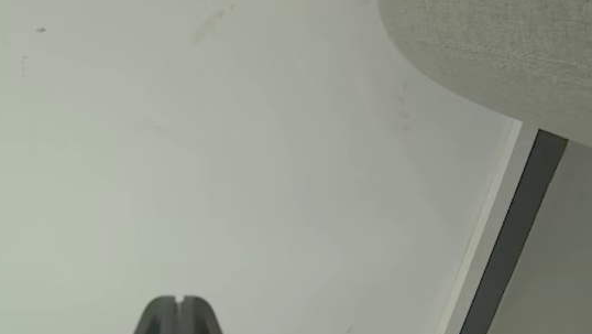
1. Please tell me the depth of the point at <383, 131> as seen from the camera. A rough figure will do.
about 61 cm
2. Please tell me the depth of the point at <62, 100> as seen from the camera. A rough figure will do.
about 51 cm
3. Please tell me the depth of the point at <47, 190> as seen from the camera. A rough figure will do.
about 54 cm
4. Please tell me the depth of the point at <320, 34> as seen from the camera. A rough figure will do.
about 55 cm
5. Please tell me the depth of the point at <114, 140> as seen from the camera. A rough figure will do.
about 54 cm
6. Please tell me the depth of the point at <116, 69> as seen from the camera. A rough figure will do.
about 52 cm
